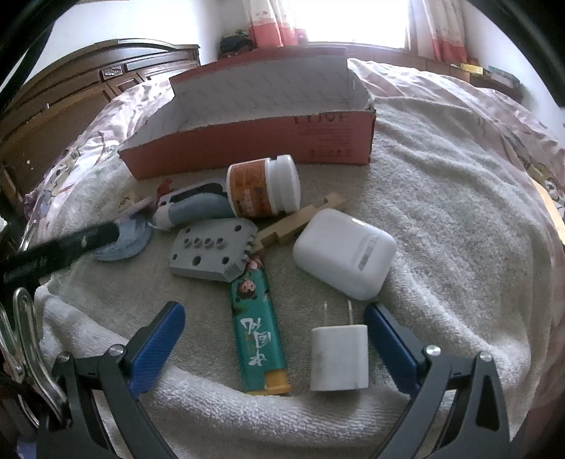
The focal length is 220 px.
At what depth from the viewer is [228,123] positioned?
16.4 cm

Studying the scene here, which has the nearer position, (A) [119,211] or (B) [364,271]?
(B) [364,271]

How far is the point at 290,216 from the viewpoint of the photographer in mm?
141

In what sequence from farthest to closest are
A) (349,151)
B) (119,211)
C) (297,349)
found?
(119,211), (349,151), (297,349)

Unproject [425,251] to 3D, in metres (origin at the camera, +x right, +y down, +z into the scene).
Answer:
(0.095, 0.013, 0.121)

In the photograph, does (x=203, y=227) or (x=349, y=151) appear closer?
(x=203, y=227)

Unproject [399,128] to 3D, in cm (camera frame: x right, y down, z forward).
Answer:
(14.3, -12.4, 21.8)

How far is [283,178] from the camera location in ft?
0.43

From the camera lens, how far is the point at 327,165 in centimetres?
18.5

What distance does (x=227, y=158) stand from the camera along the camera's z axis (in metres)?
0.20

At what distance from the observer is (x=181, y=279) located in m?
0.14

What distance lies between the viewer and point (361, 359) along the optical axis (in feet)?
0.24

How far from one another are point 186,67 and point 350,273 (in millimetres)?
1992

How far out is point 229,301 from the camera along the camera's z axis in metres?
0.12

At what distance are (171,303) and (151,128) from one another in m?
0.27

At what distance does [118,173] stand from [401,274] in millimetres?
365

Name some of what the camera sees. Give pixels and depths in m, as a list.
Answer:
- white earbud case (344,253): 0.110 m
- green lighter (259,336): 0.097 m
- red cardboard box (339,137): 0.162 m
- orange-labelled pill bottle (264,187): 0.130 m
- white plug adapter (339,358): 0.075 m
- grey perforated block (209,253): 0.129 m

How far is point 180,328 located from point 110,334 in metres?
0.07
